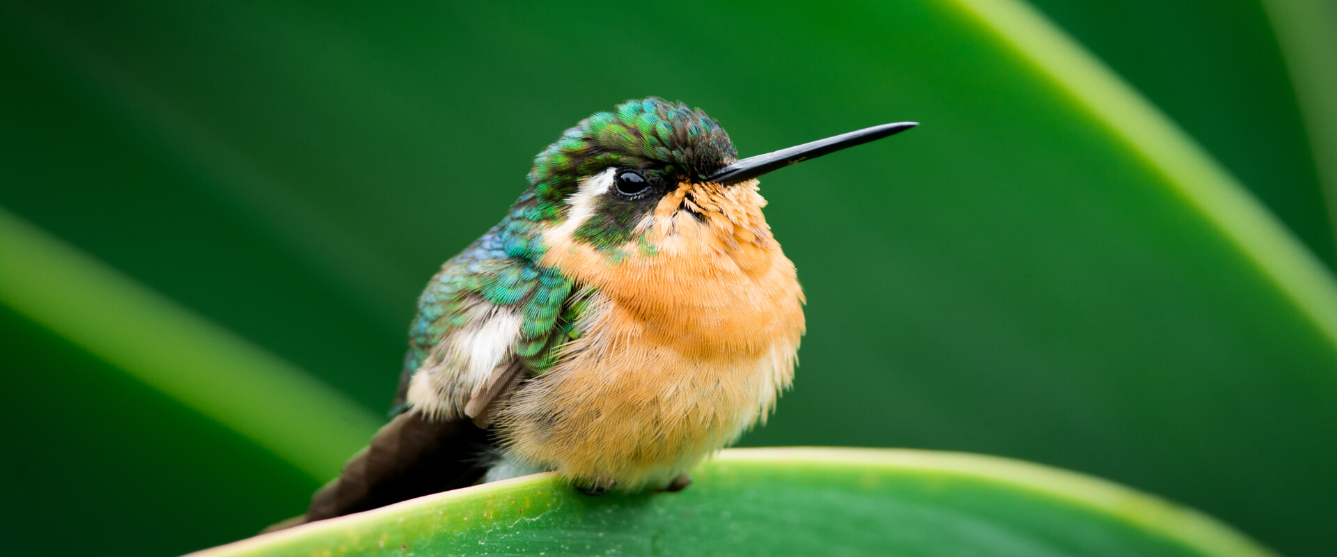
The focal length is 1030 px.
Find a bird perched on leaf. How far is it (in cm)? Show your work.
Position in the image: (599, 322)
Edges: (294, 520), (909, 124)
Span in the image = sqrt((909 - 294)^2 + (520 - 124)^2) = 731 px
Physical span: about 6.9 cm
Depth = focal length * physical span / span in the image = 1030 * 6.9 / 731 = 9.7 cm
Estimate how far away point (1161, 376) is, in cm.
11.2
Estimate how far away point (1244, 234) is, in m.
0.098
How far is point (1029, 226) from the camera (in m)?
0.107
